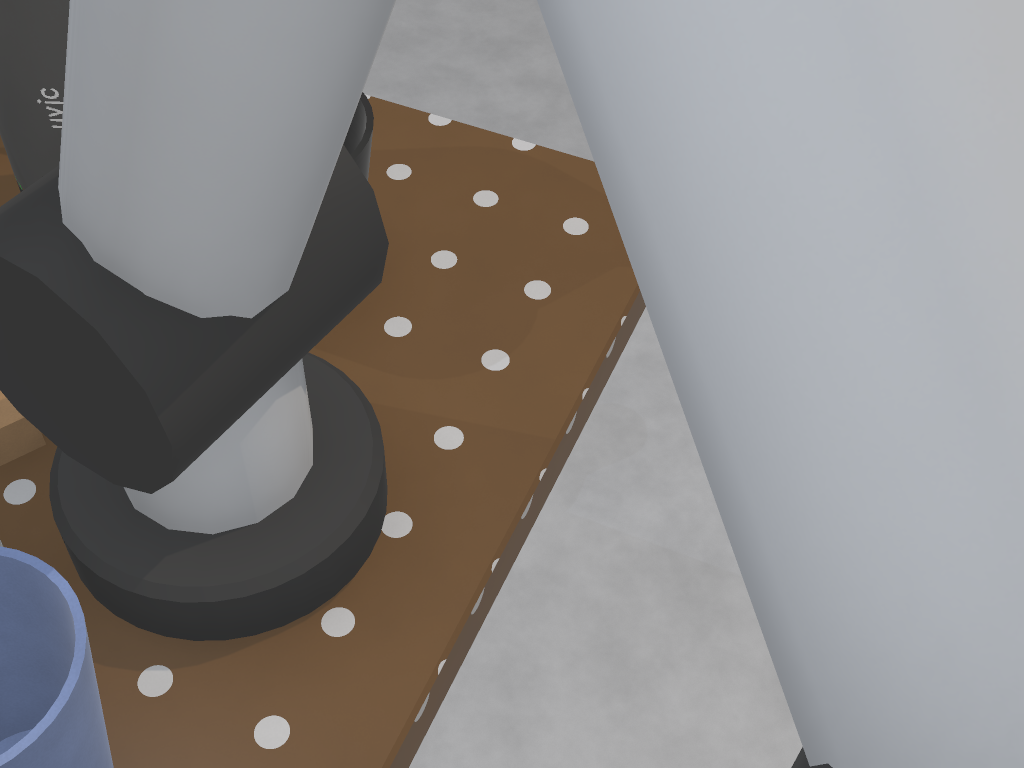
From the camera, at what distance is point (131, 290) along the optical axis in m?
0.36

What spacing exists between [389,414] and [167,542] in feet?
0.40

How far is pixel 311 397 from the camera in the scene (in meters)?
0.51

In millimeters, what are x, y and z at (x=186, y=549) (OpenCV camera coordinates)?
(-117, 59, 458)

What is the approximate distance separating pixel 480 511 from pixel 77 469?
0.16 m

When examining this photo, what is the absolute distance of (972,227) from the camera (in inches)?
5.28

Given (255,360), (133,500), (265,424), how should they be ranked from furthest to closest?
(133,500)
(265,424)
(255,360)

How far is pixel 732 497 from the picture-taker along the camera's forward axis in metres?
0.17

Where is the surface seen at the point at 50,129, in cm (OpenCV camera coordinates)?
(-19.1, -10.5, 52.8)

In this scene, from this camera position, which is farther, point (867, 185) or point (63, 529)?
point (63, 529)

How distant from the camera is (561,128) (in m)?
1.79

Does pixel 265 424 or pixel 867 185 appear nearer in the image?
pixel 867 185

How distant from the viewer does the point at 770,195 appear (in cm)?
14.1

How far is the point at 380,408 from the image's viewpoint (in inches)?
21.57

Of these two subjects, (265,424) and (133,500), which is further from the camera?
(133,500)

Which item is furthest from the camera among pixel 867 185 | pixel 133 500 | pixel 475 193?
pixel 475 193

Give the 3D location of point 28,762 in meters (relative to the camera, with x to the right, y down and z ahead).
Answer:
(-0.132, 0.104, 0.349)

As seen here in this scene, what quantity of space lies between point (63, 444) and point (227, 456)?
0.05 m

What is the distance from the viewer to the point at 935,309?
5.36 inches

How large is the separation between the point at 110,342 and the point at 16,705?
0.16 meters

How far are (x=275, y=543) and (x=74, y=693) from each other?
0.11 meters

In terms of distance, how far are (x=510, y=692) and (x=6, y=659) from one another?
2.782ft

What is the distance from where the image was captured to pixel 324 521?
0.47 m
